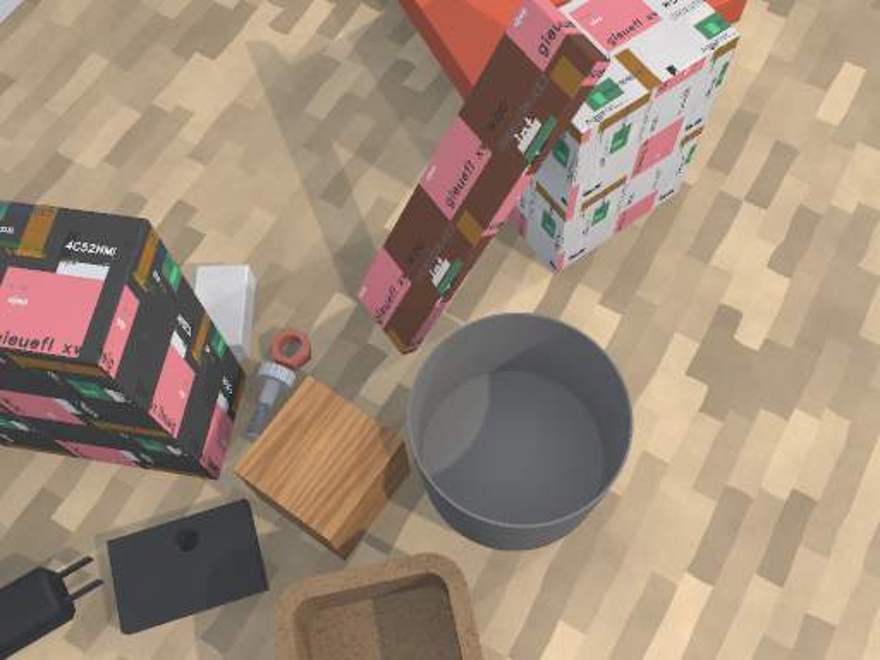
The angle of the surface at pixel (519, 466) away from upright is 90 deg.
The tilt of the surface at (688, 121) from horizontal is 90 deg.
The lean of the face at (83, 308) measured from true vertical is 90 deg.
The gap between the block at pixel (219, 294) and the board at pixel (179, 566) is 3 in.
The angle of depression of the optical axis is 66 deg.
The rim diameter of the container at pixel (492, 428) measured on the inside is 4 in.
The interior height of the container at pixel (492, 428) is 3 in.
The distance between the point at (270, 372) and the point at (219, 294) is 2 in.
